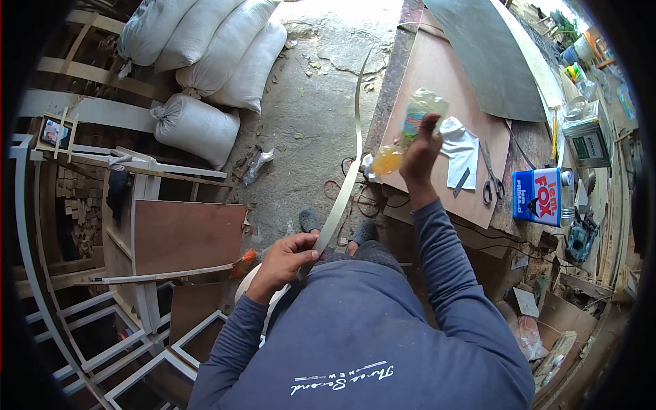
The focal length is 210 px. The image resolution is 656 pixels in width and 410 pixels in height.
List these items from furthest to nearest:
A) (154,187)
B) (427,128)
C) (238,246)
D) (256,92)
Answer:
(238,246) → (256,92) → (154,187) → (427,128)

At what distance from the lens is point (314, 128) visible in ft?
4.537

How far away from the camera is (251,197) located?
1505 millimetres

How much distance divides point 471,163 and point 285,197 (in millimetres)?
1200

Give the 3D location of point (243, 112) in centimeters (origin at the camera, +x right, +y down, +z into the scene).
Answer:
(-66.8, -74.3, 145.6)

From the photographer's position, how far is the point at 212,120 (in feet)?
3.786

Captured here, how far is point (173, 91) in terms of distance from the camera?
1070mm

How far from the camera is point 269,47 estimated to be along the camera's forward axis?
1178 mm

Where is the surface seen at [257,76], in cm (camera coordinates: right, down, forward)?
(-50.1, -92.8, 123.5)

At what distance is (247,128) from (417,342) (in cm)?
165.0

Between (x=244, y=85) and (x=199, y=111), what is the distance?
1.218 feet

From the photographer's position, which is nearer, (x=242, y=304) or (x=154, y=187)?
(x=242, y=304)

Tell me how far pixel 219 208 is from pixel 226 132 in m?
0.529

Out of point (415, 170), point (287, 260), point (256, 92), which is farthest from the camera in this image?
point (256, 92)

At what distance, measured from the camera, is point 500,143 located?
0.504 metres

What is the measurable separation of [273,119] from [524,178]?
1.532 meters

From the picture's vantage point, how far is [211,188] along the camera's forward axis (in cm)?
161.2

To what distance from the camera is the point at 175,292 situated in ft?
3.698

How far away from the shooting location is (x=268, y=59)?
4.006 ft

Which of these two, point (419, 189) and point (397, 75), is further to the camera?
point (397, 75)

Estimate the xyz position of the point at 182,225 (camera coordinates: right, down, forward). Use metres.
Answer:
(-0.863, 0.113, 1.025)

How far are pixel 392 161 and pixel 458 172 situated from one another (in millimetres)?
316

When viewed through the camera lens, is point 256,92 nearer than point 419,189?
No
